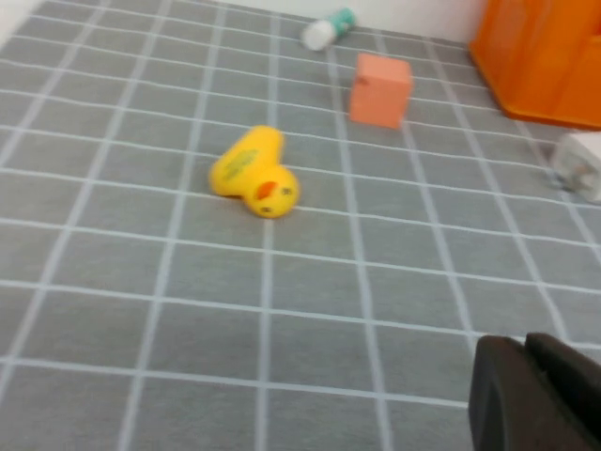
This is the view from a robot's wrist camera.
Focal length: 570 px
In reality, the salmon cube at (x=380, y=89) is 3.9 cm wide.
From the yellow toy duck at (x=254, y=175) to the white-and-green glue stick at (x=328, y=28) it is 24.3 cm.
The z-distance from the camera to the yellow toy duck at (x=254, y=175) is 28.8 cm.
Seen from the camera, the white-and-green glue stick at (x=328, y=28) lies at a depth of 47.9 cm.
